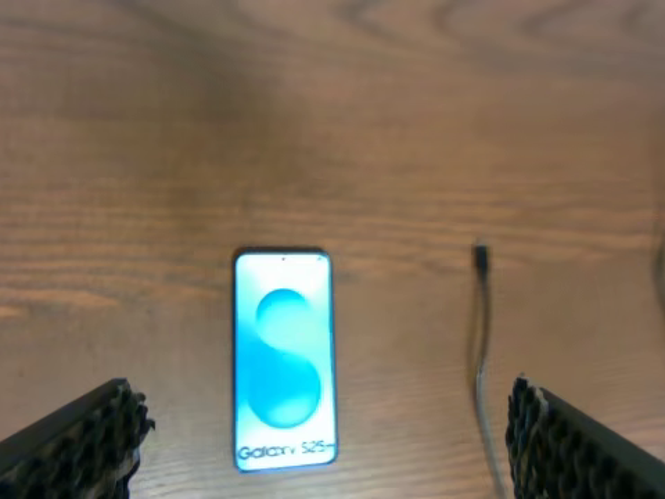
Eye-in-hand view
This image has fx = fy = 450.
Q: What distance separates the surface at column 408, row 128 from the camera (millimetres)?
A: Around 404 millimetres.
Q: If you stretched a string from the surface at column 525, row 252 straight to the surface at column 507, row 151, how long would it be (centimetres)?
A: They're about 9.8 centimetres apart.
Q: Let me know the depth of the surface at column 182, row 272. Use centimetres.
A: I'd say 33.4 centimetres.
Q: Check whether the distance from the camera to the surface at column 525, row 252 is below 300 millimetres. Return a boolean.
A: False
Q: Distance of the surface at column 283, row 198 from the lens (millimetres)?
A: 364 millimetres.
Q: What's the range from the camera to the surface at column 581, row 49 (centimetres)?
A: Roughly 47.5 centimetres from the viewpoint.
